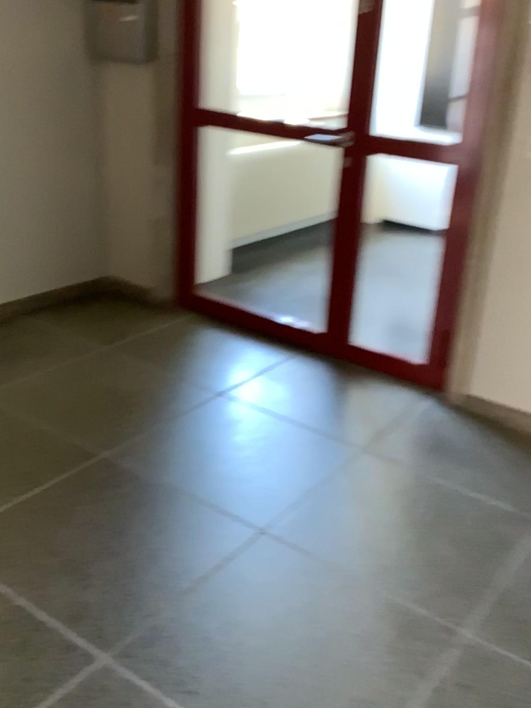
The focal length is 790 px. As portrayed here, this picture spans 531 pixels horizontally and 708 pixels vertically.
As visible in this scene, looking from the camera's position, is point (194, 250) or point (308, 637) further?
point (194, 250)

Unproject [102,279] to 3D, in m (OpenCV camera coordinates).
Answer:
(-0.93, -0.43, 4.51)

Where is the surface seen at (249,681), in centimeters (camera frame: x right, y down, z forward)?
(-4, 80, 199)

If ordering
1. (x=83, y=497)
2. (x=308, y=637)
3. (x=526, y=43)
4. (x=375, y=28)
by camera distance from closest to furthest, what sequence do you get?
(x=308, y=637) → (x=83, y=497) → (x=526, y=43) → (x=375, y=28)

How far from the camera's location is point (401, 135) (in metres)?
3.38

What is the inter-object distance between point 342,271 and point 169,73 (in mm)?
1436

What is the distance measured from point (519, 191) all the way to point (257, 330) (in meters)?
1.56

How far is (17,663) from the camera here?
2.01 metres

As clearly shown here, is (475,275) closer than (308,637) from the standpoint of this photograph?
No

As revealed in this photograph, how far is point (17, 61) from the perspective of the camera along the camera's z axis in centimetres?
378

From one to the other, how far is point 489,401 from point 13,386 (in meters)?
2.04

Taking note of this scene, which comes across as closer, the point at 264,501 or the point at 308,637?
the point at 308,637

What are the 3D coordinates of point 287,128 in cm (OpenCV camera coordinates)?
(10, -108, 373)

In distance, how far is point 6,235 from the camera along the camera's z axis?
402 cm

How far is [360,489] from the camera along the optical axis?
2818mm

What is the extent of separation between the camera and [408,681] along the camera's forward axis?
2.02 metres

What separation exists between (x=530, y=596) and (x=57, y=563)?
138 cm

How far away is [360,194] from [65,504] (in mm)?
1876

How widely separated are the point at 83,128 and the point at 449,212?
214cm

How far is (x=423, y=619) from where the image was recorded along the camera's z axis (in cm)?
223

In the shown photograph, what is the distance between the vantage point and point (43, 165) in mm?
4066

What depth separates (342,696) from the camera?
1967 millimetres

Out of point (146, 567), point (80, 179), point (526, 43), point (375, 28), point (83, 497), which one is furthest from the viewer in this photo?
point (80, 179)
